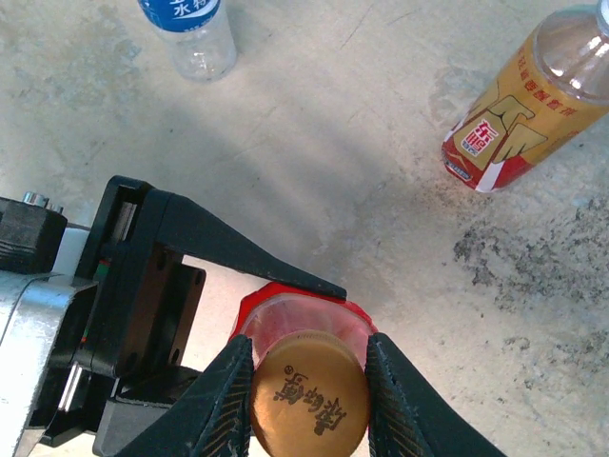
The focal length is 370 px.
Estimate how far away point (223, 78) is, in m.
0.36
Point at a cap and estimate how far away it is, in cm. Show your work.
Location: (309, 386)
Endpoints: (252, 393), (368, 393)
Apparent size = 368 - 252 = 116 px
Physical size ≈ 2.7 cm
Depth = focal length × physical size / apparent size = 370 × 2.7 / 116 = 8.6 cm
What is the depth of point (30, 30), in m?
0.37
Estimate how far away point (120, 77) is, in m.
0.36
